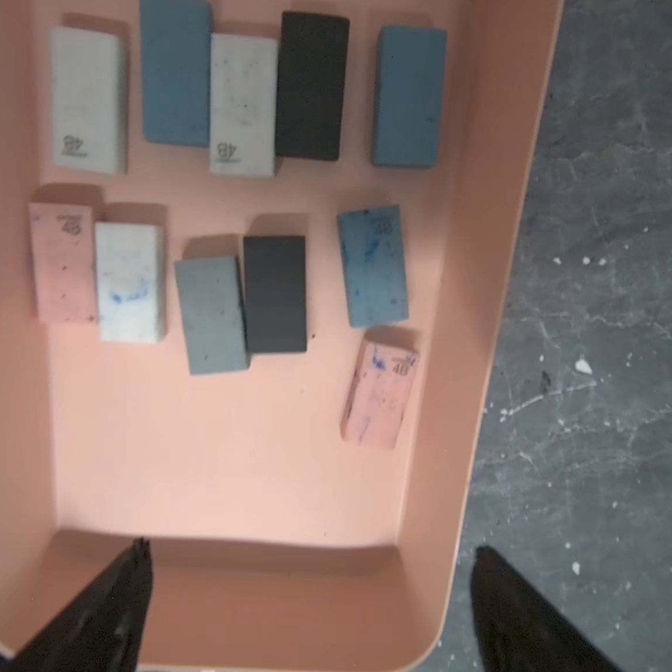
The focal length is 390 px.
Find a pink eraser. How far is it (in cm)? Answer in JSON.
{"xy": [378, 394], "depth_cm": 17.1}
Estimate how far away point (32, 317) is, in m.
0.159
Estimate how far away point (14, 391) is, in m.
0.158
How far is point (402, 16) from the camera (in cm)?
15.2
